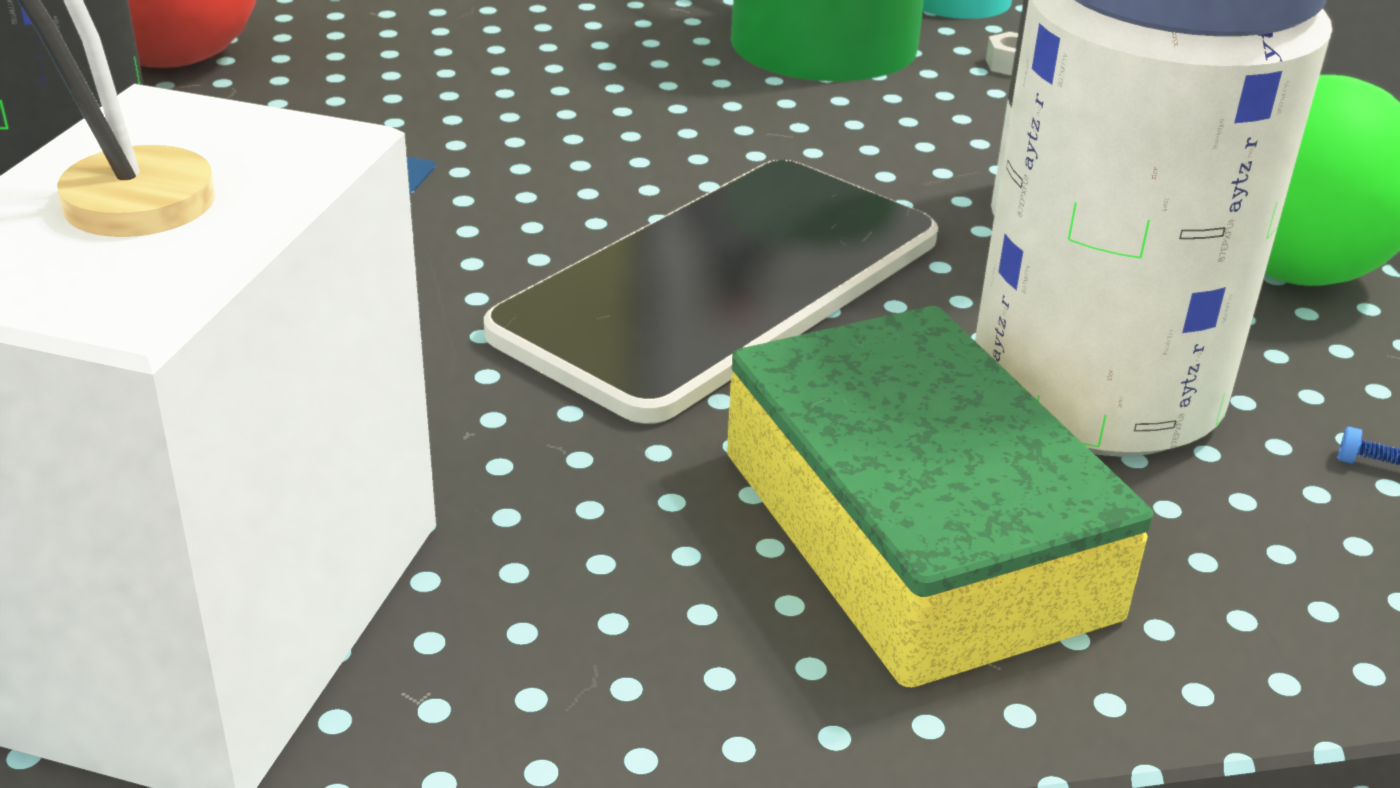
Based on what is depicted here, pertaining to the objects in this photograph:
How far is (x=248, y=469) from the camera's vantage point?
0.295 meters

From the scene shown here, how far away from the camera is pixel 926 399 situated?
39.0 cm

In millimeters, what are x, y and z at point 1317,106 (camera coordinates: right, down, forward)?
(184, -86, 473)

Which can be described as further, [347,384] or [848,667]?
[848,667]

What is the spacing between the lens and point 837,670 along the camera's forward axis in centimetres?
36.0

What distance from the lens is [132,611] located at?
294mm

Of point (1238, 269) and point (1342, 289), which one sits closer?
point (1238, 269)

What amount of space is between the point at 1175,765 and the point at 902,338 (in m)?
0.128

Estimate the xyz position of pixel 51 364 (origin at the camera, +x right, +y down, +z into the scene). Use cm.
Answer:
(-10.8, -0.5, 26.4)

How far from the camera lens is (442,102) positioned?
1.967 ft

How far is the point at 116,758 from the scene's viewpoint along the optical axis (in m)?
0.321

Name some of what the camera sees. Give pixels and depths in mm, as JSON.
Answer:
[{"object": "phone", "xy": [707, 288], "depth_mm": 479}]

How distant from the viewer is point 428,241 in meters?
0.513

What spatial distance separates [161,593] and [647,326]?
0.653 feet

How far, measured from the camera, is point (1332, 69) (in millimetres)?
2924

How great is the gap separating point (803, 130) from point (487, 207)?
12.9cm

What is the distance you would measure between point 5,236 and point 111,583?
0.217 feet

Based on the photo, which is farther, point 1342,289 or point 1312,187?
point 1342,289
